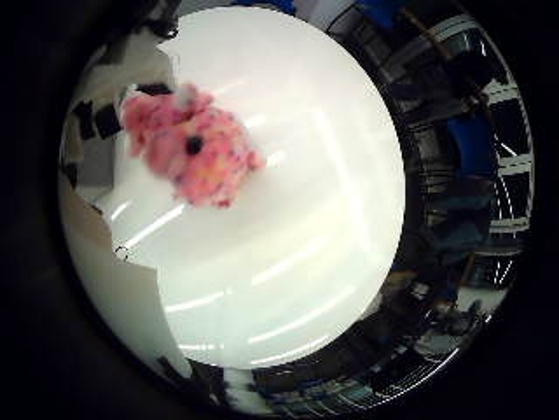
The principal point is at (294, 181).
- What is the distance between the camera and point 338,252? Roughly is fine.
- 19 cm
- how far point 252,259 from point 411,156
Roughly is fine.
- 218 cm
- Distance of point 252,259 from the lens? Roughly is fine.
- 15 cm
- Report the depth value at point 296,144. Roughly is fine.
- 18 cm
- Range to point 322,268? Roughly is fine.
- 18 cm
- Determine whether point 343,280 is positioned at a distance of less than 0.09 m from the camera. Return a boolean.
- False
